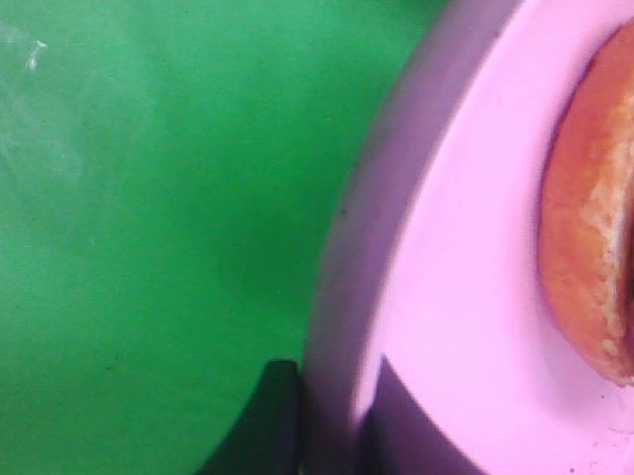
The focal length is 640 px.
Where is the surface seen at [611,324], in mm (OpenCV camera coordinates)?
(67, 20, 148)

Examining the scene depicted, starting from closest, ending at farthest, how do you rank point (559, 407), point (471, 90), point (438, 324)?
1. point (471, 90)
2. point (438, 324)
3. point (559, 407)

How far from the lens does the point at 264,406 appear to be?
3.75 inches

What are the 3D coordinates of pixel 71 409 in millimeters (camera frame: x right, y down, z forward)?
(-86, 60, 226)

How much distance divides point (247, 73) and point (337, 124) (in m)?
0.049

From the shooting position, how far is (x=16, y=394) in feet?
0.698

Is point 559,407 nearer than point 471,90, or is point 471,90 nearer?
point 471,90

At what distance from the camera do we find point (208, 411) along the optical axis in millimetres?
265

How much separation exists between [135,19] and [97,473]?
0.163 metres

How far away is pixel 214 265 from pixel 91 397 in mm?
64

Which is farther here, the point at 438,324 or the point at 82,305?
the point at 82,305

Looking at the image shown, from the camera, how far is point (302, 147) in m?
0.261

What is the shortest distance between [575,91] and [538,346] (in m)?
0.063

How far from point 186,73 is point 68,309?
0.089 m

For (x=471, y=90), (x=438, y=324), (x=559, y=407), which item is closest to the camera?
(x=471, y=90)

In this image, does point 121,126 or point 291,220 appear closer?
point 121,126

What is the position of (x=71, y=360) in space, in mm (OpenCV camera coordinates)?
(-85, 42, 221)

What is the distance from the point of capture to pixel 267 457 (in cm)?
8.2

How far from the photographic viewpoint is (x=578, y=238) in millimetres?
147

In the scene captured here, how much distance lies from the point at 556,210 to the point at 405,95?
70 millimetres

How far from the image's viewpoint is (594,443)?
7.15 inches

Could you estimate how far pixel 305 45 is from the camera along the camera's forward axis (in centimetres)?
24.8

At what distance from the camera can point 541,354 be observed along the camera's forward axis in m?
0.163
